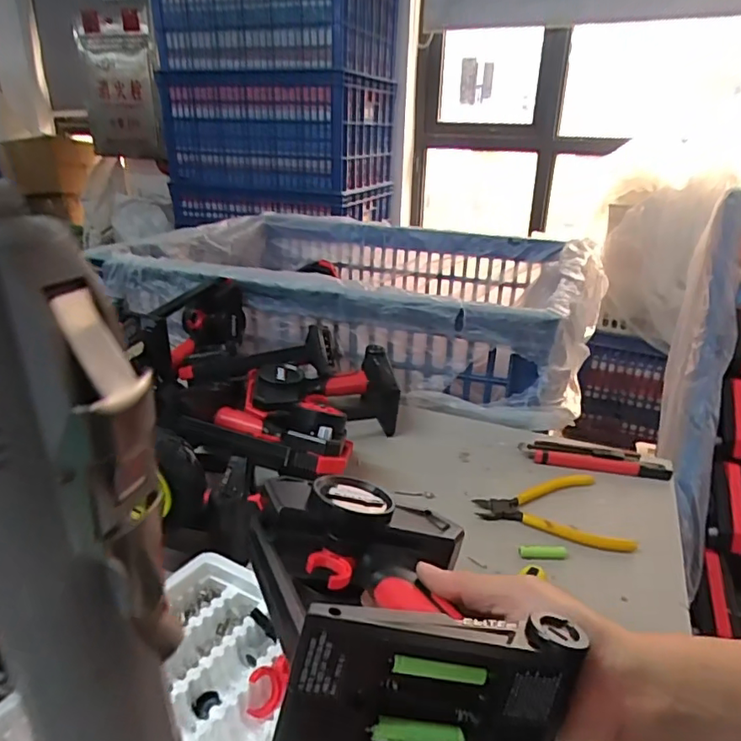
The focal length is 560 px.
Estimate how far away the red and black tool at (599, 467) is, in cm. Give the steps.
Edges: (528, 455), (671, 474)
True size across the line of sight ≈ 17.0 cm
Size in pixels = √((671 − 528)² + (474 − 455)²) = 144 px
Distance = focal length × true size / size in pixels = 560 × 17.0 / 144 = 66.1 cm
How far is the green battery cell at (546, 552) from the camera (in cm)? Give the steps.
Edges: (518, 552), (567, 552)
True size across the line of sight ≈ 4.6 cm
Size in pixels = 567 − 518 = 49 px
Distance = focal length × true size / size in pixels = 560 × 4.6 / 49 = 52.6 cm
